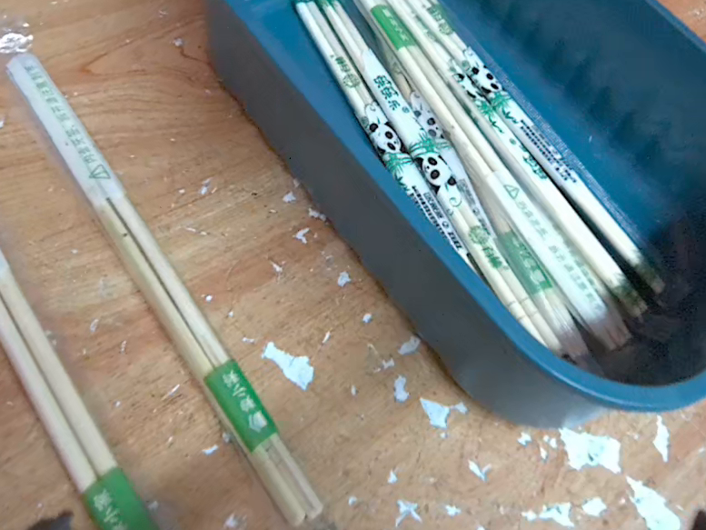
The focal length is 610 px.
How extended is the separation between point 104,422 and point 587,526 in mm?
160

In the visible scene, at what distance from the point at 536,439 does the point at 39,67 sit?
23.2 cm

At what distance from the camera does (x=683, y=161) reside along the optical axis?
268 millimetres

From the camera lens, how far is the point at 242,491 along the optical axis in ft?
0.640

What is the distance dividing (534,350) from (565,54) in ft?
0.591

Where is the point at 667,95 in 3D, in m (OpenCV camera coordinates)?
(0.140, -0.071, 0.261)

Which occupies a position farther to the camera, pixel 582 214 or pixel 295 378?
pixel 582 214

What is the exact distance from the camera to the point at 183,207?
0.234 meters

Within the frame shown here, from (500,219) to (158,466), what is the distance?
0.155 meters

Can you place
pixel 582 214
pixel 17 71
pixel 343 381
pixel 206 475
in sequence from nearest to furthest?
1. pixel 206 475
2. pixel 343 381
3. pixel 17 71
4. pixel 582 214

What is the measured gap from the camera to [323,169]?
218mm

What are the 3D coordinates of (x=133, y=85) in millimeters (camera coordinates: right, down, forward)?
(-92, -72, 254)

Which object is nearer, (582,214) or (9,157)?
(9,157)

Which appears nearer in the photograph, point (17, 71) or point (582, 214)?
point (17, 71)

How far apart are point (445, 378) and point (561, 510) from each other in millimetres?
55

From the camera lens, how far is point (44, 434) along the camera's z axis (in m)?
0.190

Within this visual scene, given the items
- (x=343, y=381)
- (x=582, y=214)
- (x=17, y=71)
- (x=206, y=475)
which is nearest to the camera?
(x=206, y=475)

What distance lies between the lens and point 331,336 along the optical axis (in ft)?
0.732

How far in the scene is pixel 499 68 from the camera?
304mm

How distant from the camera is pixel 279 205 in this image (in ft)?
0.800

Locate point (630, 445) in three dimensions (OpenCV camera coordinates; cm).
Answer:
(10.3, 6.1, 23.0)

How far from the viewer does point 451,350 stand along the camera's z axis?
207 mm

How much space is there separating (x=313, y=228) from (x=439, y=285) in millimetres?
72
